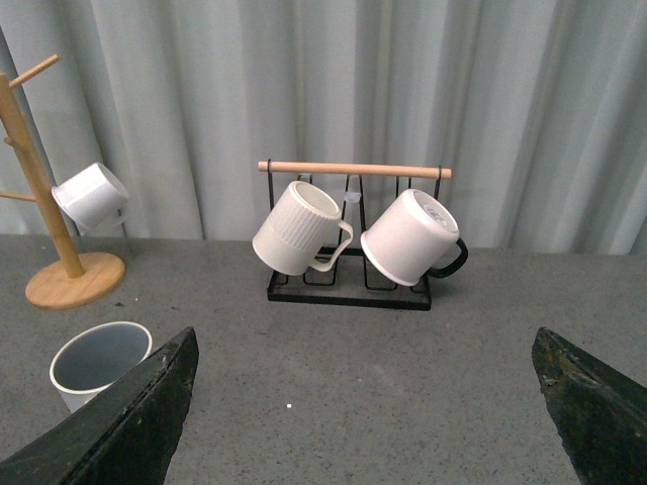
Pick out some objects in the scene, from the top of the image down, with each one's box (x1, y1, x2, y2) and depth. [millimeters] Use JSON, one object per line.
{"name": "wooden mug tree", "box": [0, 55, 125, 309], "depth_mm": 586}
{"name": "black dish rack", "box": [267, 160, 443, 311], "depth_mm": 598}
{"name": "white mug", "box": [52, 163, 129, 230], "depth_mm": 525}
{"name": "white mug", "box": [253, 181, 353, 276], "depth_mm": 485}
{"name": "white mug", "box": [360, 189, 468, 287], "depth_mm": 456}
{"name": "white mug", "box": [50, 321, 153, 412], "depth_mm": 370}

